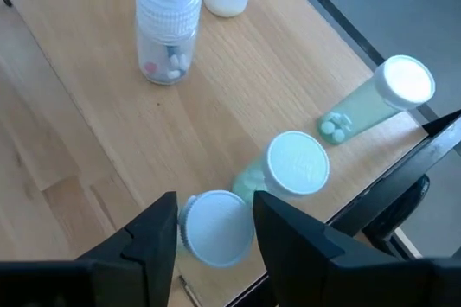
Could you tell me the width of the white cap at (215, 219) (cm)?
2.6

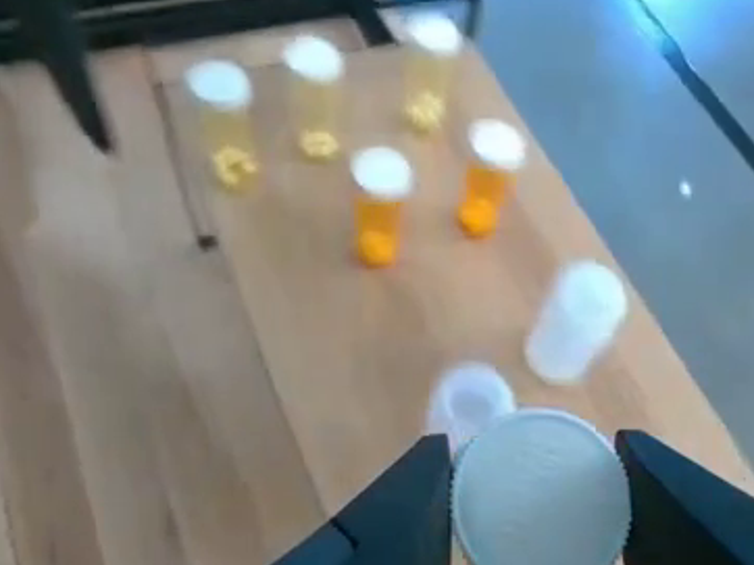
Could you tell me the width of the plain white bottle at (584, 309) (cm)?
3.5

